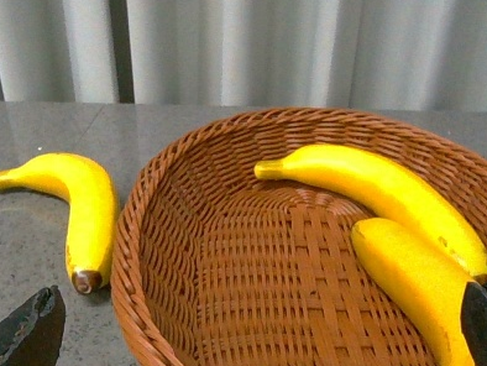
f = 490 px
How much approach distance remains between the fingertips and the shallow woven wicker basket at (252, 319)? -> That'd be 14.0 centimetres.
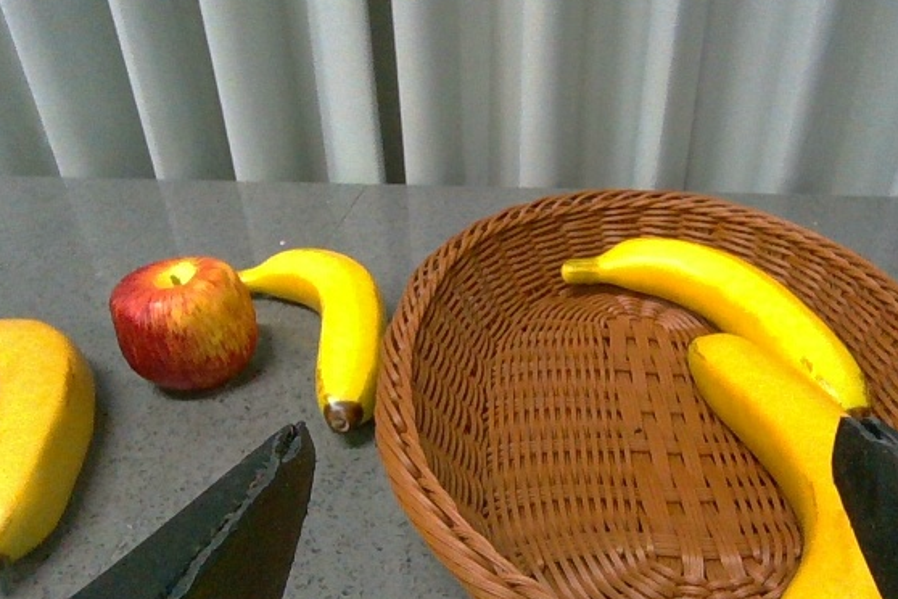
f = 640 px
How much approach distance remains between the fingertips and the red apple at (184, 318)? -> That'd be 20.0 centimetres.
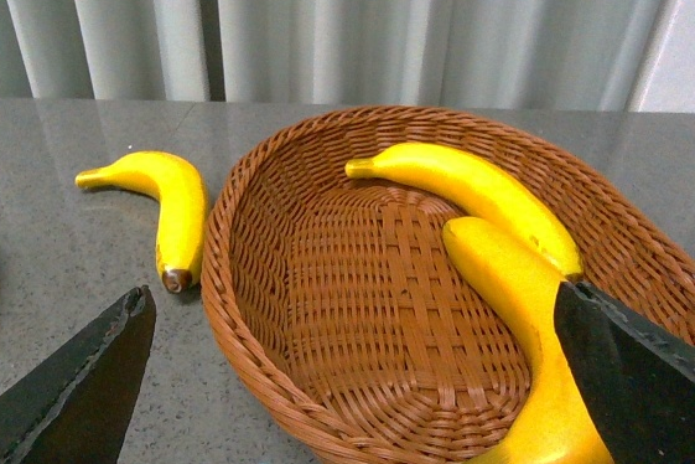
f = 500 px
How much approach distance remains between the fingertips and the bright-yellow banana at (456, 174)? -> That'd be 26.1 centimetres.
